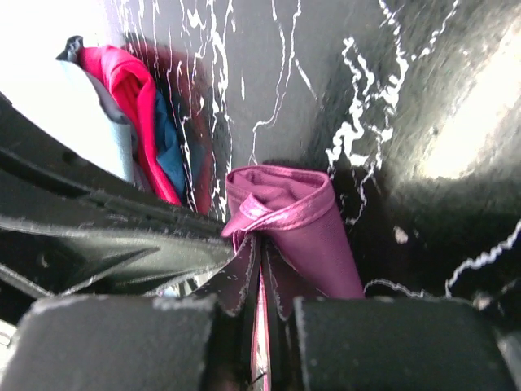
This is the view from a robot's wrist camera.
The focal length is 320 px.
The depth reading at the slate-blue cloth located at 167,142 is 279 mm.
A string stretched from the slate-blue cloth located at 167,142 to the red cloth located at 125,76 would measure 60 mm.
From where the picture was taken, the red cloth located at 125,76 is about 251 mm away.
